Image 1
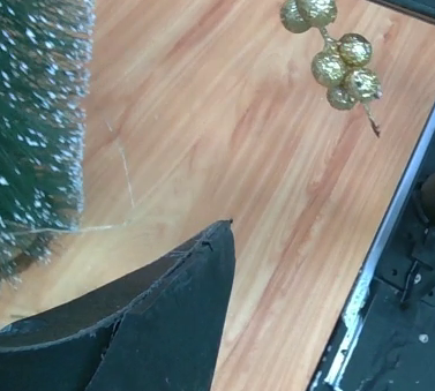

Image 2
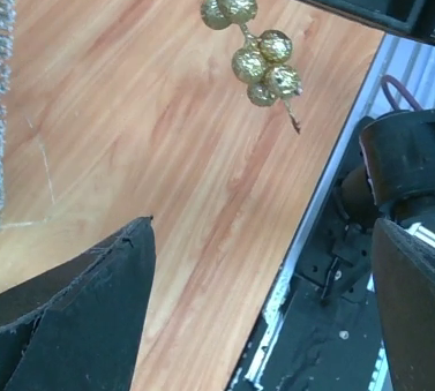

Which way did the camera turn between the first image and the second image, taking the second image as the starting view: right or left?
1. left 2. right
1.
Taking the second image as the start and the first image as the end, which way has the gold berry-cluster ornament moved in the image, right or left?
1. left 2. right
2.
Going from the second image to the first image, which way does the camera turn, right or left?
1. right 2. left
2.
